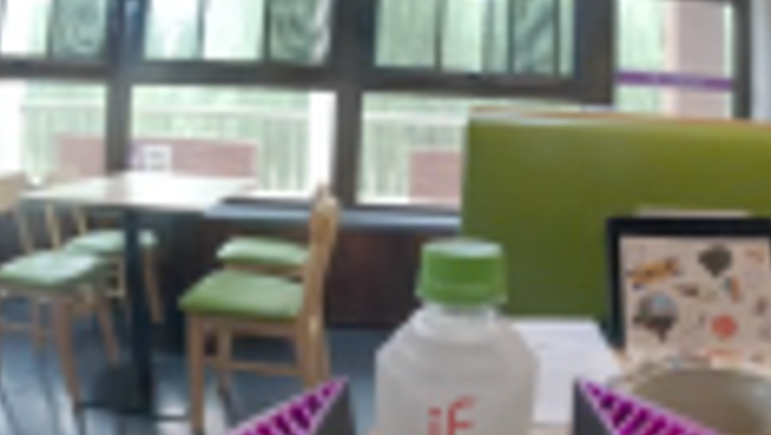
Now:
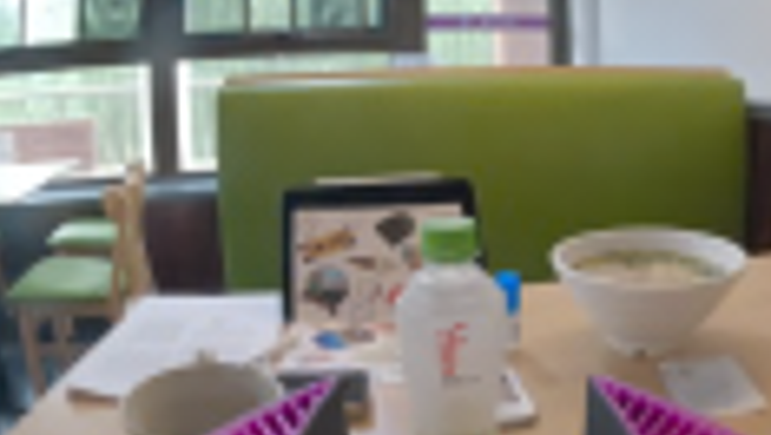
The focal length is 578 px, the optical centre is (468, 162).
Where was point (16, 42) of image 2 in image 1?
[192, 55]
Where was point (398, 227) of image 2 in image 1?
[717, 260]
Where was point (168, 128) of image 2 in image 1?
[349, 159]
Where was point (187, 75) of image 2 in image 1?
[370, 109]
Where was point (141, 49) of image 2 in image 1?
[328, 77]
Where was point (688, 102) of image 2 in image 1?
out of view
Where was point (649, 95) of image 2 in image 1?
out of view
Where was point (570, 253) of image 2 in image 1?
out of view
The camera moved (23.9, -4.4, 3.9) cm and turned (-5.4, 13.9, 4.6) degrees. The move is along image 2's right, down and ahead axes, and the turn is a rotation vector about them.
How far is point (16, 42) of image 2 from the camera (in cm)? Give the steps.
Same point in image 1: (192, 55)
Lens distortion: too large to triangulate
Depth ≈ 240.9 cm
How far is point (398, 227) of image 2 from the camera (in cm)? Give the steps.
Same point in image 1: (717, 260)
Lens distortion: too large to triangulate
Depth ≈ 71.2 cm
